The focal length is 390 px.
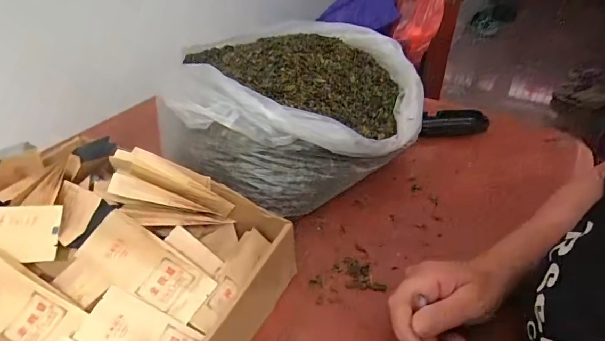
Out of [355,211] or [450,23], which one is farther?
[450,23]

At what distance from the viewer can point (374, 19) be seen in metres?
0.989

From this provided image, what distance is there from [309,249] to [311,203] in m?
0.057

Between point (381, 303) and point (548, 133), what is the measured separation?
43.8cm

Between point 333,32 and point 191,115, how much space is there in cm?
29.6

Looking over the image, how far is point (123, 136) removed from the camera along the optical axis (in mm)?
685

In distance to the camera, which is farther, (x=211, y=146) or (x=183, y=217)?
(x=211, y=146)

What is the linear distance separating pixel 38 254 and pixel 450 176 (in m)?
0.491

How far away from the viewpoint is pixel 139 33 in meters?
0.738

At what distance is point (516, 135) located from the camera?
1.994ft

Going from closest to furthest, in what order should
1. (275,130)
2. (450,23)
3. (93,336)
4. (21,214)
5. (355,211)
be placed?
(93,336) → (21,214) → (275,130) → (355,211) → (450,23)

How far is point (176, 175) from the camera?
0.401m

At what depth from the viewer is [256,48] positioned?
0.531 m

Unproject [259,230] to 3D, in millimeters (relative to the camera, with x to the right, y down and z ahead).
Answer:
(-44, 62, 400)

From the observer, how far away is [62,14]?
0.736 metres

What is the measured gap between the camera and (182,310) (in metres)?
0.338

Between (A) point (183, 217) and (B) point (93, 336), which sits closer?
(B) point (93, 336)

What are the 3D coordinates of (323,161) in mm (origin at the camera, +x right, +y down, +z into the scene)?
(26, -11, 469)

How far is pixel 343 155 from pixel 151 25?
475 millimetres

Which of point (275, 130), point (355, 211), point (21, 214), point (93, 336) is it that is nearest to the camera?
point (93, 336)

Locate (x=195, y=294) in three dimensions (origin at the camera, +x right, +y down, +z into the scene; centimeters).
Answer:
(-9.4, 10.9, 34.1)

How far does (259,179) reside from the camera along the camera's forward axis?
45.4cm

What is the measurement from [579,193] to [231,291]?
1.197ft
